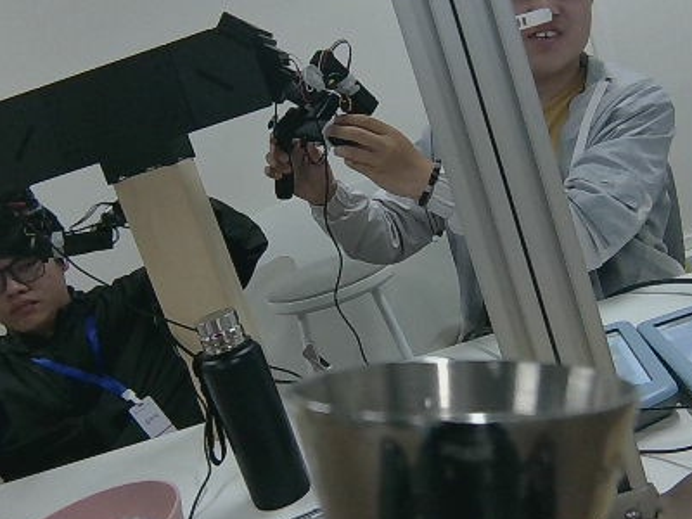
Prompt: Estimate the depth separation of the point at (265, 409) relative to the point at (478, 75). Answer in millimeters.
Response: The gap is 455 mm.

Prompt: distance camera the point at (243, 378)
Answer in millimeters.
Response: It's 879 mm away.

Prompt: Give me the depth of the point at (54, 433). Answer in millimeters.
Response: Roughly 1421 mm from the viewpoint.

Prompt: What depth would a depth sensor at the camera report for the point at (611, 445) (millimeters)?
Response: Maybe 224 mm.

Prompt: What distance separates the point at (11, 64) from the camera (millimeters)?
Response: I'd say 2357 mm.

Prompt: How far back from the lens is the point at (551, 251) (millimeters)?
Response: Estimated at 456 mm.

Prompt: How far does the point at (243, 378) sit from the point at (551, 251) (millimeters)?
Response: I'd say 499 mm.

